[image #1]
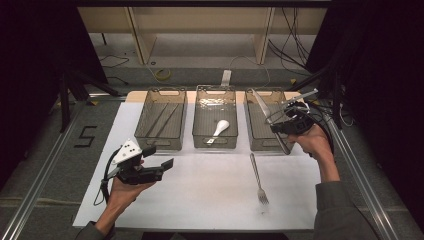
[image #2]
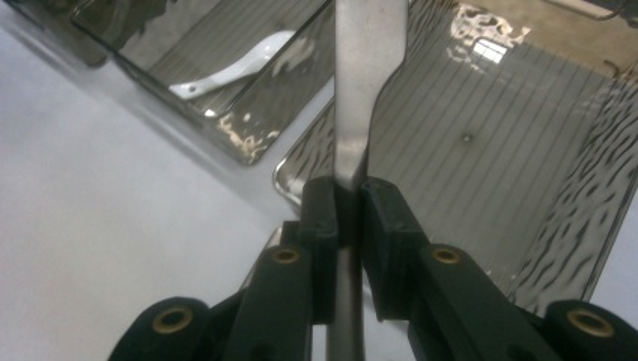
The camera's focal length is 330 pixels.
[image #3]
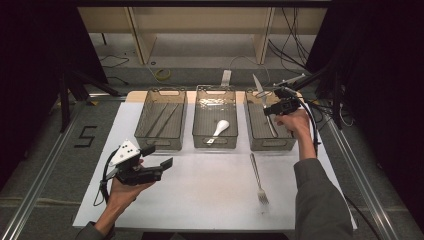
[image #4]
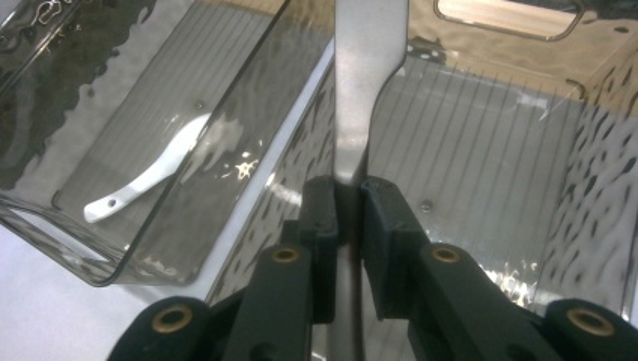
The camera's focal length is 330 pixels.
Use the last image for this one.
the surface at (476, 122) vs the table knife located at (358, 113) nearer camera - The table knife located at (358, 113).
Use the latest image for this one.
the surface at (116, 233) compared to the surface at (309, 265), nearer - The surface at (309, 265).
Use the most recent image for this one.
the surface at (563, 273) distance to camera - 16.9 cm.
